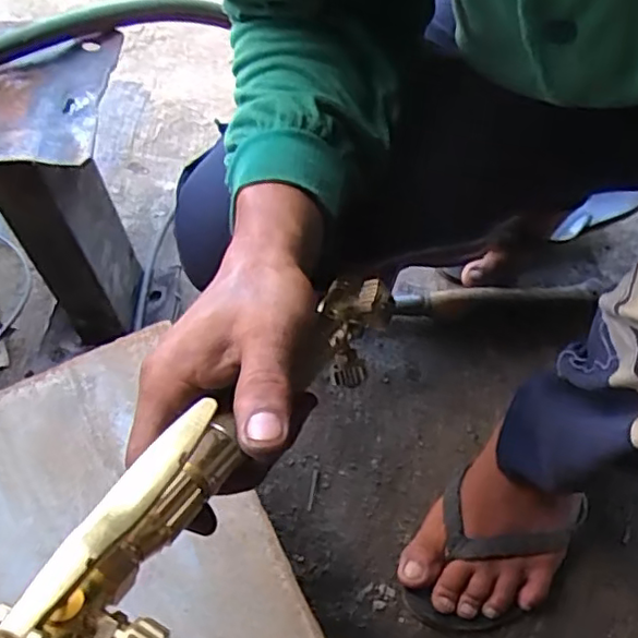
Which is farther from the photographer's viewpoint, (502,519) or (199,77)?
(199,77)

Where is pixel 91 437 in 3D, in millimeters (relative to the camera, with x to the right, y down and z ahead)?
(-158, 83, 448)

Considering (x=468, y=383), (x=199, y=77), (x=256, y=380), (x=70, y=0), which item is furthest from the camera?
(x=70, y=0)

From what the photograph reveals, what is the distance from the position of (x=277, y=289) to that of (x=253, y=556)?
0.19m

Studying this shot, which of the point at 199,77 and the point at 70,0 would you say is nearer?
the point at 199,77

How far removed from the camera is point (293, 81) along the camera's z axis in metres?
0.40

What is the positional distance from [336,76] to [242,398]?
0.744ft

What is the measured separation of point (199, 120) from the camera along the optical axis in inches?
38.17

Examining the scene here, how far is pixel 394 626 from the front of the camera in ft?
1.66

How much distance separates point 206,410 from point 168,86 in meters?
0.90

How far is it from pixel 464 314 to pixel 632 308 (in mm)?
415

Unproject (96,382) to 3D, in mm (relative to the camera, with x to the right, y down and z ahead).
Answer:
(-162, 47, 476)

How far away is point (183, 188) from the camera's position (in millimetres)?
524

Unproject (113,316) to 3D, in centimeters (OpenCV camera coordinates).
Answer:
(-19.8, -0.1, 63.2)

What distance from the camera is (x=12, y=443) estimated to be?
0.45 meters

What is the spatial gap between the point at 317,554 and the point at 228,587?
6.70 inches

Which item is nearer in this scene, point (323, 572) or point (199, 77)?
point (323, 572)

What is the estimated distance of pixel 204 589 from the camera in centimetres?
38.8

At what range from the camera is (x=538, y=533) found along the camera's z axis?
0.51 meters

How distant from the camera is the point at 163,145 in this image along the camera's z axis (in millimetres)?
910

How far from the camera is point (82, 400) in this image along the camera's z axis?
46.7 cm

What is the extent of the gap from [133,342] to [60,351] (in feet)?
0.68

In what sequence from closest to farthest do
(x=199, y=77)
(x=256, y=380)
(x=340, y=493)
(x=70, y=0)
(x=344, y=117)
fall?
(x=256, y=380) → (x=344, y=117) → (x=340, y=493) → (x=199, y=77) → (x=70, y=0)
